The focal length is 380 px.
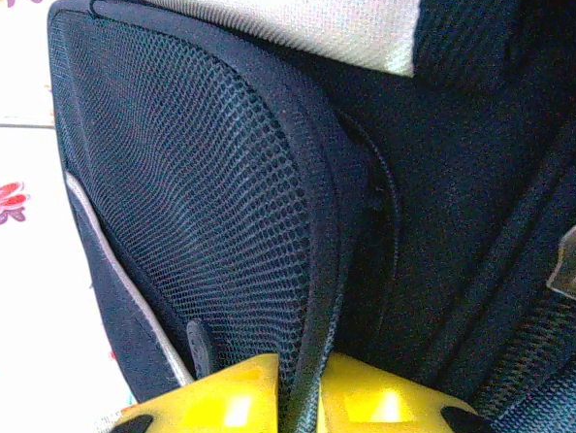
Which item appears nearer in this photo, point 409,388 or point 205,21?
point 409,388

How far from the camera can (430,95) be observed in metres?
0.069

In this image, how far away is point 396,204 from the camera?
3.01 inches

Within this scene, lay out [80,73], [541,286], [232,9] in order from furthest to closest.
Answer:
1. [80,73]
2. [232,9]
3. [541,286]

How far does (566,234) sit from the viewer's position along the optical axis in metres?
0.061

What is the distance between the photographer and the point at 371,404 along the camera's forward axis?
6.9 centimetres

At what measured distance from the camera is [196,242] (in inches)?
4.34

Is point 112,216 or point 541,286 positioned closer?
point 541,286

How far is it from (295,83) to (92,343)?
66.5cm

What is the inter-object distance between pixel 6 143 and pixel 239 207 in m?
0.726

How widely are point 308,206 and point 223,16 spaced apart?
0.053 metres

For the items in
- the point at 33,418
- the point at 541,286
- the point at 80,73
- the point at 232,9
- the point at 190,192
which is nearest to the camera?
the point at 541,286

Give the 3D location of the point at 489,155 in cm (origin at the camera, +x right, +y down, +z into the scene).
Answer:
(3.5, -1.1, 6.6)

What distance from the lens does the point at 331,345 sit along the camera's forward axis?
7.4 centimetres

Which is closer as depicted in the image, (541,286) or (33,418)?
(541,286)

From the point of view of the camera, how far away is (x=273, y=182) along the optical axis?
75 millimetres

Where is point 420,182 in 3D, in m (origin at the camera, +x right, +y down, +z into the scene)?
(0.026, -0.007, 0.074)

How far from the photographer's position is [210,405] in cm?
6.9

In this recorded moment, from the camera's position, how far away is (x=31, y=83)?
1.870ft

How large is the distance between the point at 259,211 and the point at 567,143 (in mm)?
56

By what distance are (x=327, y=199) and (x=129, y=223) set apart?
4.22 inches

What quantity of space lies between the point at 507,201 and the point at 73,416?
68.9 centimetres

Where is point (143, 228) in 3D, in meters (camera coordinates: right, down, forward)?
(-0.054, 0.005, 0.140)
